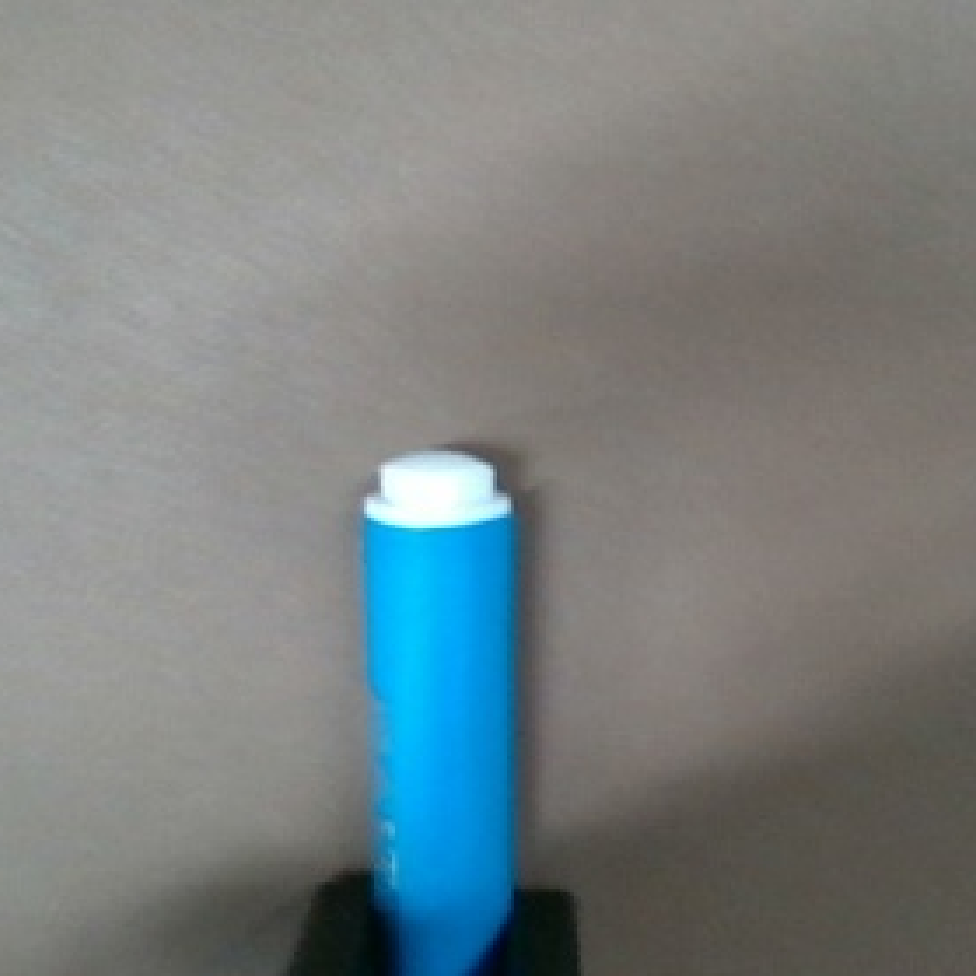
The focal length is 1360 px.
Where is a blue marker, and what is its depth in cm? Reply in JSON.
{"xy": [439, 519], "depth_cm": 14.0}
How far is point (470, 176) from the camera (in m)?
0.147
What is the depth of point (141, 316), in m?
0.152
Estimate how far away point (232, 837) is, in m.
0.159
